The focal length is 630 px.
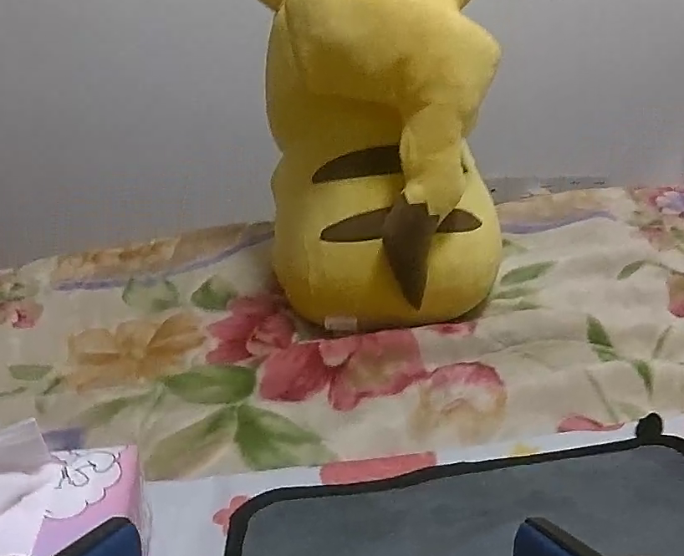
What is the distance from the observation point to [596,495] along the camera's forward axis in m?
0.338

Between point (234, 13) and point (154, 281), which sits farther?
point (234, 13)

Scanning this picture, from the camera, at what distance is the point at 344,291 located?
0.575m

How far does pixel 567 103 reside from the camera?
1636 mm

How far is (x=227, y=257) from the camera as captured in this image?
76.8 cm

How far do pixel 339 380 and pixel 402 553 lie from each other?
0.228 m

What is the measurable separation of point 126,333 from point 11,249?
110.2 cm

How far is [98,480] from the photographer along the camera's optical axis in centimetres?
29.7

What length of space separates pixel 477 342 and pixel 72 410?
37.5 cm

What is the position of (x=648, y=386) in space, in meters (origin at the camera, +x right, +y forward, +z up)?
(0.269, 0.492, -0.086)

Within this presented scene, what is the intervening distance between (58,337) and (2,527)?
410 millimetres

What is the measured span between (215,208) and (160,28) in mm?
490

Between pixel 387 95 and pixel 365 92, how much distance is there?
1.9 centimetres

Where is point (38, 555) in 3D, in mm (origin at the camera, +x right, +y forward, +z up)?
(-140, 238, -121)

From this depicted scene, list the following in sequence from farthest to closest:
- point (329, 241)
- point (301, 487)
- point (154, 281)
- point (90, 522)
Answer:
point (154, 281) → point (329, 241) → point (301, 487) → point (90, 522)

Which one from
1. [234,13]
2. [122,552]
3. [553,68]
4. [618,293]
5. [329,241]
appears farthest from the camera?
[553,68]

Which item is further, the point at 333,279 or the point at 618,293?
the point at 618,293

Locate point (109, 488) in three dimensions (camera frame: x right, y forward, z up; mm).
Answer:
(-122, 294, -106)

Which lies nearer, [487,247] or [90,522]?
[90,522]

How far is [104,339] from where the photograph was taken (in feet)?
2.041

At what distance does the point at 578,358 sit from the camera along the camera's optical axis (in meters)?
0.541

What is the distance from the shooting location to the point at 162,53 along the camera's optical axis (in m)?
1.411

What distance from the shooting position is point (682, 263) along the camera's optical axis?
745 millimetres
